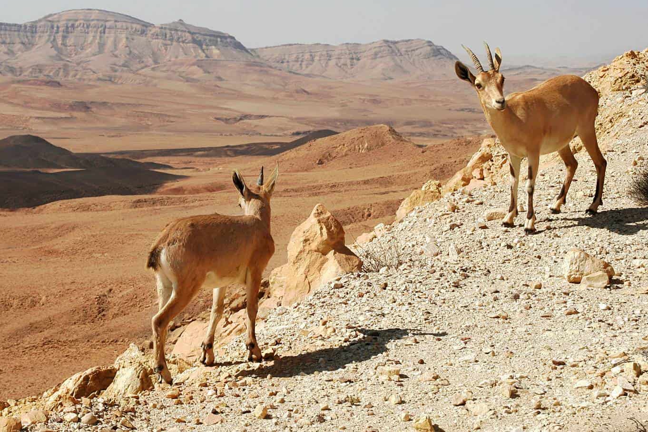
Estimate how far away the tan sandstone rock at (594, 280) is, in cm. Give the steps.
Edges: (580, 281), (609, 281)
Actual span ≈ 31.9 cm
Span in pixels = 609 - 580 = 29 px
Focal length ≈ 790 px
Distance = focal length · actual span / span in pixels = 790 · 31.9 / 29 = 869.0 cm
